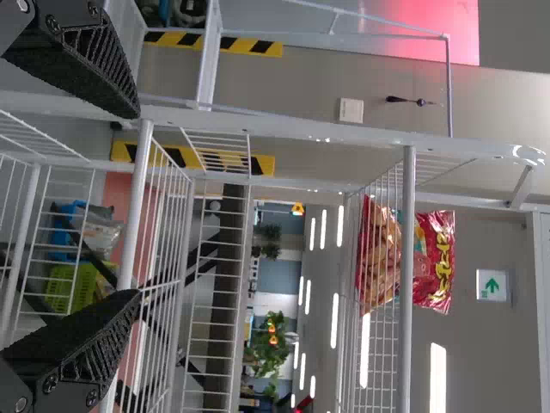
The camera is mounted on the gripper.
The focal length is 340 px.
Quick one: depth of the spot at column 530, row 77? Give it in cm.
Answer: 176.1 centimetres from the camera.
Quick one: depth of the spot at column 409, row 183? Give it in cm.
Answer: 34.5 centimetres from the camera.
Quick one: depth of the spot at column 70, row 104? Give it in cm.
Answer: 33.7 centimetres from the camera.
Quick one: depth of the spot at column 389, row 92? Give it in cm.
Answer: 172.8 centimetres from the camera.
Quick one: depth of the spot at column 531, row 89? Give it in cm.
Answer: 174.6 centimetres from the camera.
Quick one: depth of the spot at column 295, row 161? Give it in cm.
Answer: 165.5 centimetres from the camera.
